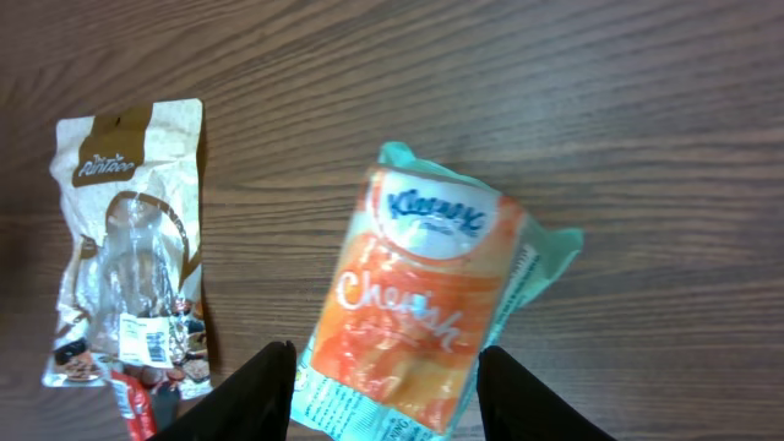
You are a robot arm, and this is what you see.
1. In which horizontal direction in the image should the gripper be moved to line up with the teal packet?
right
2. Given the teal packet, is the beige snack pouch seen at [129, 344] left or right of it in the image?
left
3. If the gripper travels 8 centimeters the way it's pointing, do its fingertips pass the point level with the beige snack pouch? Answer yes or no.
no
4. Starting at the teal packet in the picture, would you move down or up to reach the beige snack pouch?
down
